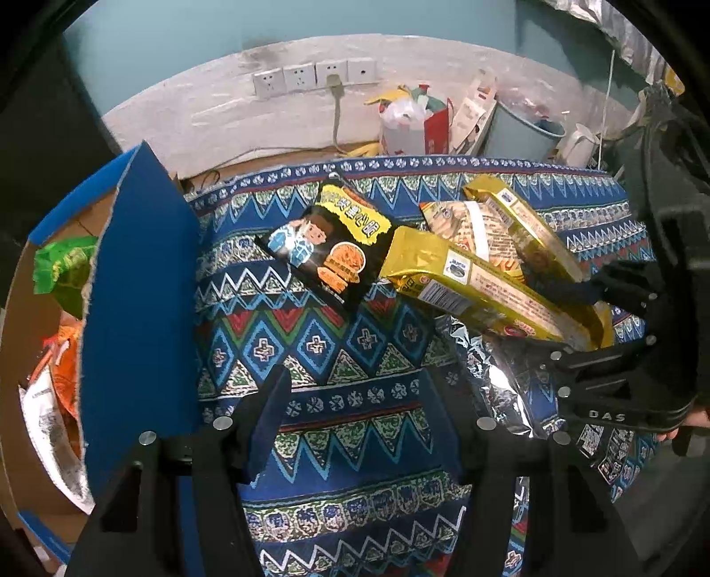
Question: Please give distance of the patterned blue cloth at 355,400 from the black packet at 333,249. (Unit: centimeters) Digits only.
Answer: 10.4

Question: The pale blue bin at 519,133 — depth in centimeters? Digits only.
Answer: 54.2

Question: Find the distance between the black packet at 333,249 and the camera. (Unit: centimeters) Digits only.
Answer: 18.7

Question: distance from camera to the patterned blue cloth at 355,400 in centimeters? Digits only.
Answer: 17.3

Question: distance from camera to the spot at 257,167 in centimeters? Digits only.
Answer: 78.1

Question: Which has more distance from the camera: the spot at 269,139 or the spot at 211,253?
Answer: spot at 269,139

